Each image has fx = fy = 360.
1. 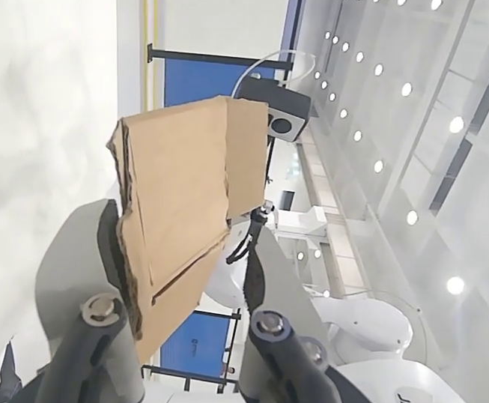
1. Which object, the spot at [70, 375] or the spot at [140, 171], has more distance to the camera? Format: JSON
{"answer": "spot at [140, 171]"}
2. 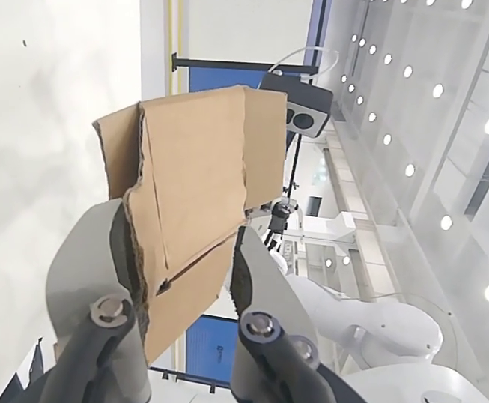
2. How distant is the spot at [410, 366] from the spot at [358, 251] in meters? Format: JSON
{"answer_m": 7.10}
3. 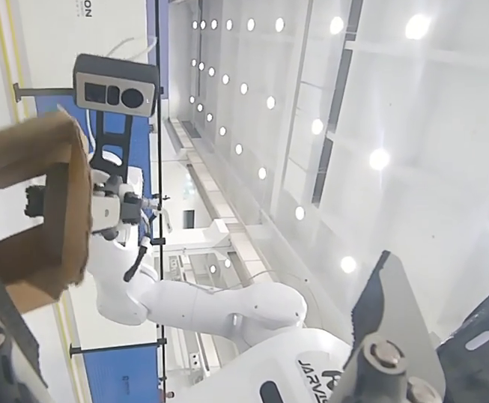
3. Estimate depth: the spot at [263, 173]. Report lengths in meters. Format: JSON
{"answer_m": 7.83}
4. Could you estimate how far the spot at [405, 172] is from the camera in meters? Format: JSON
{"answer_m": 5.21}
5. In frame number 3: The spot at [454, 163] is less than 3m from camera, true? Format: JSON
{"answer": false}
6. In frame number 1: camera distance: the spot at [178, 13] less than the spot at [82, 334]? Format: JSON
{"answer": false}
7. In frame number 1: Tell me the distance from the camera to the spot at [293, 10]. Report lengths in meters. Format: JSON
{"answer_m": 2.87}
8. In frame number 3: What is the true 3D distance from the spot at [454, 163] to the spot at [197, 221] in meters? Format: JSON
{"answer_m": 5.01}
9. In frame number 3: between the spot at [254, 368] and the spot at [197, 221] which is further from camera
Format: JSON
{"answer": "spot at [197, 221]"}
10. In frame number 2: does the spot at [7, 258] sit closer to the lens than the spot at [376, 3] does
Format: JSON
{"answer": true}
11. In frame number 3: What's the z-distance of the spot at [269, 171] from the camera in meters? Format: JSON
{"answer_m": 7.66}
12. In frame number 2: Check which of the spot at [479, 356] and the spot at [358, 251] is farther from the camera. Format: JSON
{"answer": "spot at [358, 251]"}
